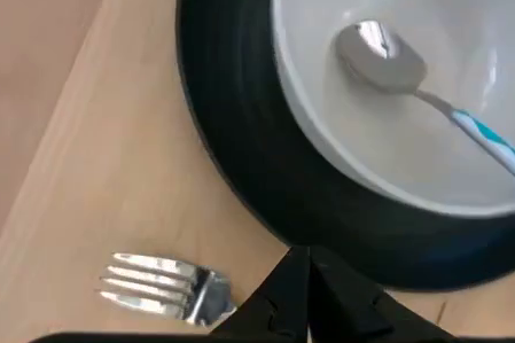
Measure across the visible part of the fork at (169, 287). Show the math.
True size ≈ 2.8 cm
Endpoints: (163, 314), (176, 261)
Size in pixels = √((176 − 163)² + (314 − 261)²) = 55 px
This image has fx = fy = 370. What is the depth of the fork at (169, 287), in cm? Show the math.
Distance from the camera = focal length × true size / size in pixels = 370 × 2.8 / 55 = 18.8 cm
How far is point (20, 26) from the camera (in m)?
0.190
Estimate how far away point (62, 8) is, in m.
0.195
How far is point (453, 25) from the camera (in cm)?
20.6
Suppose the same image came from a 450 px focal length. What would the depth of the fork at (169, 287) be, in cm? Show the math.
Distance from the camera = focal length × true size / size in pixels = 450 × 2.8 / 55 = 22.9 cm
